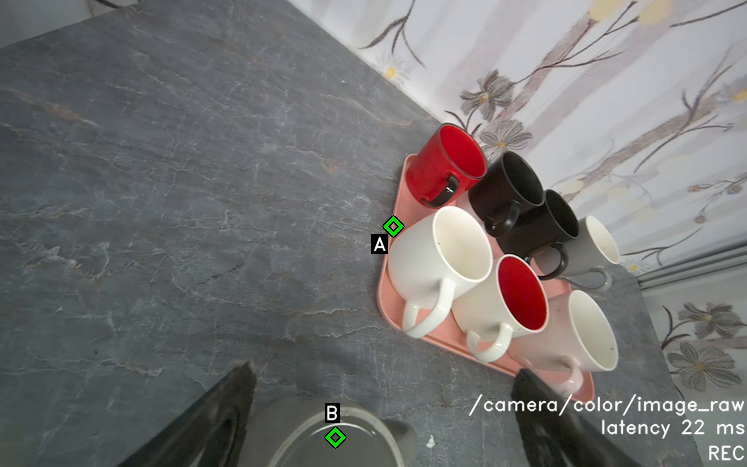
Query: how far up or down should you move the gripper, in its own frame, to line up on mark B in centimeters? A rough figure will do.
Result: down 5 cm
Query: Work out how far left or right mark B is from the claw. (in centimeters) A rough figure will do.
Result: left 2 cm
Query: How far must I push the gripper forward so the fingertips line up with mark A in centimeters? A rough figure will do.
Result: 25 cm
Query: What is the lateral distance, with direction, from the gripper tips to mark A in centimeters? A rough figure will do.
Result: right 2 cm
